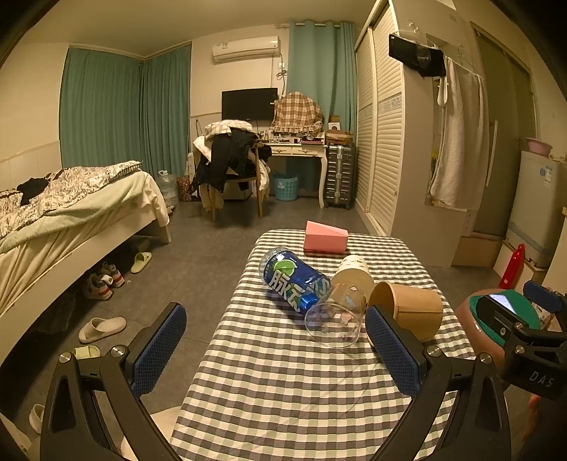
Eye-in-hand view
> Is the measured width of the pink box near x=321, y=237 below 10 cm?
Yes
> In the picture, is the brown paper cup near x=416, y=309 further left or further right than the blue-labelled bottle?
Right
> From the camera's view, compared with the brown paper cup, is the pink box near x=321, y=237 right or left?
Left
